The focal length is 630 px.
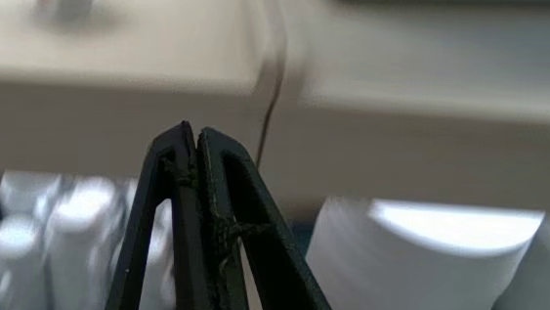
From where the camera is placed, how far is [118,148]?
1.572 feet

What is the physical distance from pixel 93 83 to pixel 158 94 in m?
0.047

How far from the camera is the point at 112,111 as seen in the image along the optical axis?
1.496ft

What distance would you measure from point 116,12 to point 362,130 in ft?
0.713

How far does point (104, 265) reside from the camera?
0.727 m

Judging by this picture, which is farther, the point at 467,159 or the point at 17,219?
the point at 17,219

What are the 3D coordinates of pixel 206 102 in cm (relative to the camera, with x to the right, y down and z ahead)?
(-5.0, -3.8, 46.1)

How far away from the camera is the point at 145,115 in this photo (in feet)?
1.519

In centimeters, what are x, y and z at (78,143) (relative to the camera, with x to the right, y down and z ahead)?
(-14.9, -0.9, 47.1)

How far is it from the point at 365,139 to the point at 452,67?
0.096 meters

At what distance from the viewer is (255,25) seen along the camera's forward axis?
1.573 feet

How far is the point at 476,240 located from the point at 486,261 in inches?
1.11

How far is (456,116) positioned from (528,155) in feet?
0.235

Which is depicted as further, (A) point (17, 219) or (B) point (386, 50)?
(A) point (17, 219)

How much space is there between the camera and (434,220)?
0.768 meters

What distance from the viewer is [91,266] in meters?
0.717

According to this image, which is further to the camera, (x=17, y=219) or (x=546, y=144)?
(x=17, y=219)

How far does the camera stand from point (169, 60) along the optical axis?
1.537 feet

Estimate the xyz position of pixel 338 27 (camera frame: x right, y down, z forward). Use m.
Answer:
(0.049, -0.105, 0.559)

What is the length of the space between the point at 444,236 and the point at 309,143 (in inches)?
12.76

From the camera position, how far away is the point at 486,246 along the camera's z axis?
76.5cm
